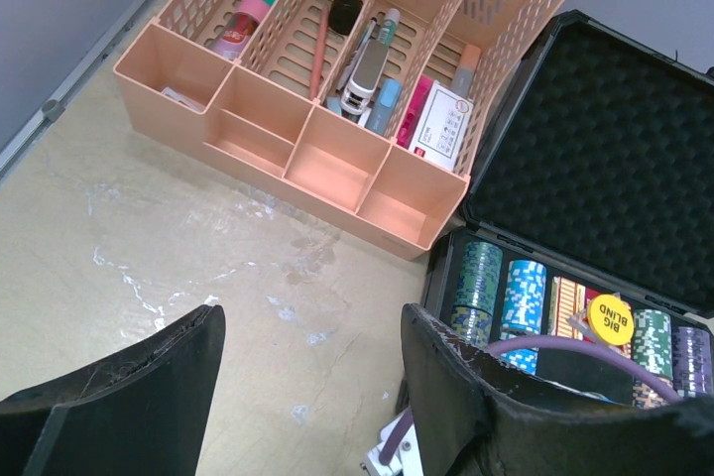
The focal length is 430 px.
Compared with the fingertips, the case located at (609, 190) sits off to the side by 30 cm to the right.
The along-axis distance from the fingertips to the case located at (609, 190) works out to 26 cm.
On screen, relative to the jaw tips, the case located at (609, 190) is higher.
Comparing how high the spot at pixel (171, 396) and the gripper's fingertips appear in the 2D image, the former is lower.
